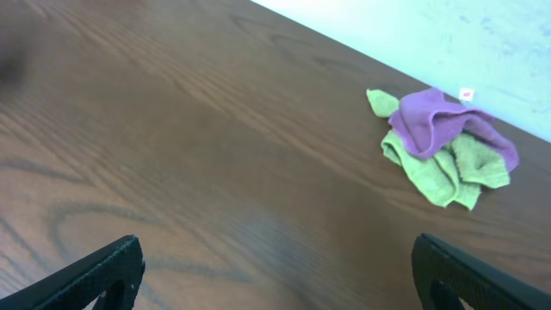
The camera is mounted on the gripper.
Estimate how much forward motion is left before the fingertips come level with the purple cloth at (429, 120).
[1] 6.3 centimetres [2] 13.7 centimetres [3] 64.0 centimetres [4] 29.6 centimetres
4
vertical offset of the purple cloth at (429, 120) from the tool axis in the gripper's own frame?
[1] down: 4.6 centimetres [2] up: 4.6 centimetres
1
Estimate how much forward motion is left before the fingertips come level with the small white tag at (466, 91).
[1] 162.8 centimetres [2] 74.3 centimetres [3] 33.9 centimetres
3
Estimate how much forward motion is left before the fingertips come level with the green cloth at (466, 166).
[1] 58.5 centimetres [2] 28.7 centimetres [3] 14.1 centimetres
2
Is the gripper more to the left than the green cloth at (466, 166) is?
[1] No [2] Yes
2
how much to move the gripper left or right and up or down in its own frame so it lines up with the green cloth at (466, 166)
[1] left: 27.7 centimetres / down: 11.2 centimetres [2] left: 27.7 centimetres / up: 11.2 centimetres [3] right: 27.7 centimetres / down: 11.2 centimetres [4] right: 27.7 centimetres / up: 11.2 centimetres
3
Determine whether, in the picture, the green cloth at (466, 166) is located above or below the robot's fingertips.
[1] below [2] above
2
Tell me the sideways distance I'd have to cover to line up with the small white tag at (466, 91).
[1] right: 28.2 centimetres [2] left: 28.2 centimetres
1
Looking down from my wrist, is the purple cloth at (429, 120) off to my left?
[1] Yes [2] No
2
